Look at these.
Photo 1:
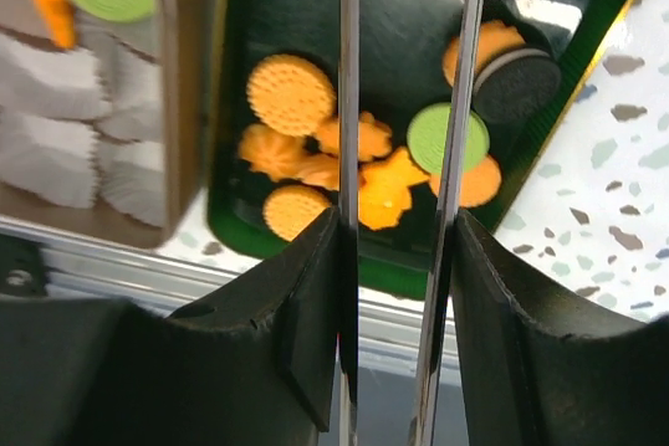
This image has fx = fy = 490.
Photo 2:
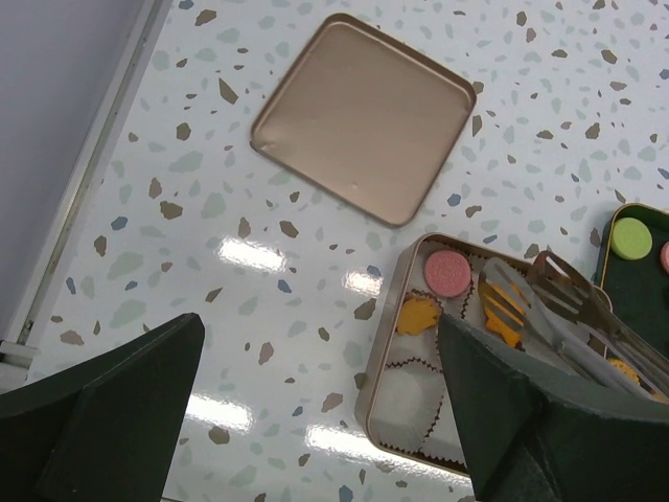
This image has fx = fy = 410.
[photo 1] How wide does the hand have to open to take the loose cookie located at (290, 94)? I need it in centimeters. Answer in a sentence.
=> Measured across, the loose cookie located at (290, 94) comes to 4.7 centimetres.
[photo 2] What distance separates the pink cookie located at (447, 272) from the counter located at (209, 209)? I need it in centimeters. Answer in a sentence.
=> Measured in 3D, the distance from the pink cookie located at (447, 272) to the counter located at (209, 209) is 23.2 centimetres.
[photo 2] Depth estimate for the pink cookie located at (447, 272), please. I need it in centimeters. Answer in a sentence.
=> The distance between the lens and the pink cookie located at (447, 272) is 37.3 centimetres.
